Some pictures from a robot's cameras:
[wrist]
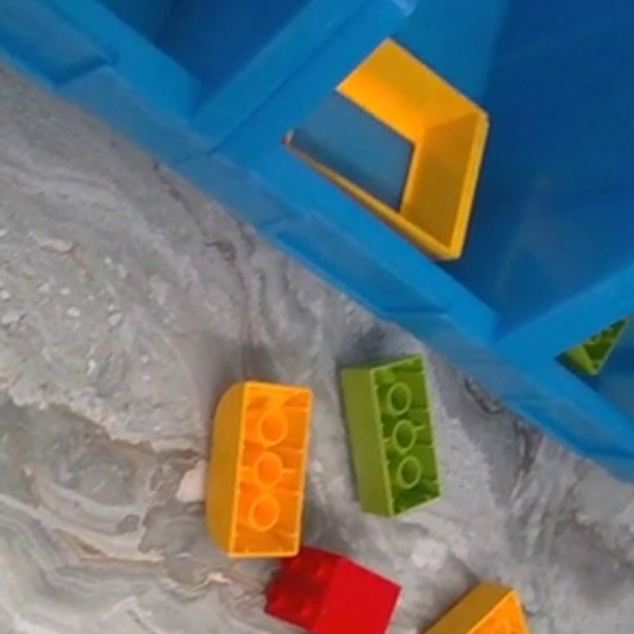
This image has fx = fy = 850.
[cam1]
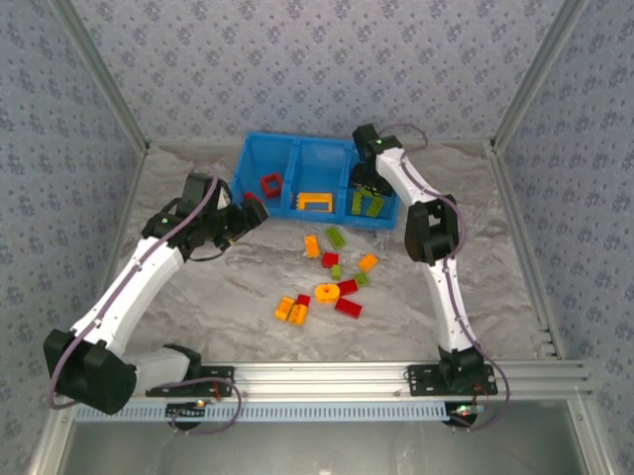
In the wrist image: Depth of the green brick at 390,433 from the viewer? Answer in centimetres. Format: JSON {"result_cm": 35.2}
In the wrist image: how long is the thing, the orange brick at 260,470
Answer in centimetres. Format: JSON {"result_cm": 6.5}
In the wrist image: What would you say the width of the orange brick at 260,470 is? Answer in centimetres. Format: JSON {"result_cm": 3.8}
